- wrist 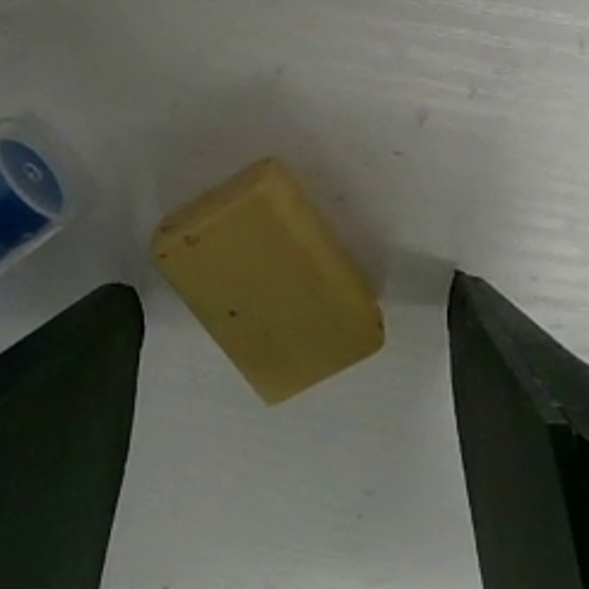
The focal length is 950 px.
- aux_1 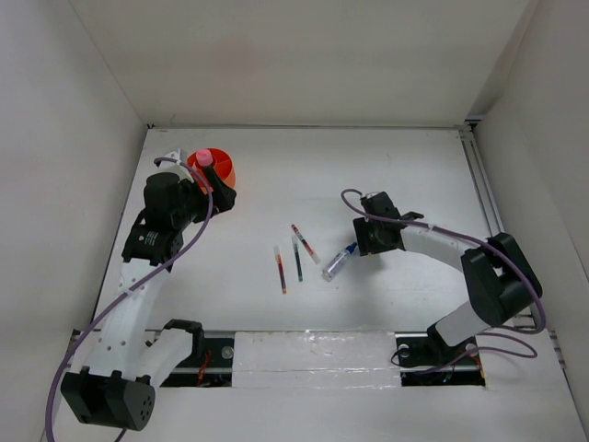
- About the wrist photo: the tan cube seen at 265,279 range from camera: 14cm
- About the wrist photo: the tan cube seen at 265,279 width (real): 2cm
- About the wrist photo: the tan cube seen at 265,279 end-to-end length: 3cm
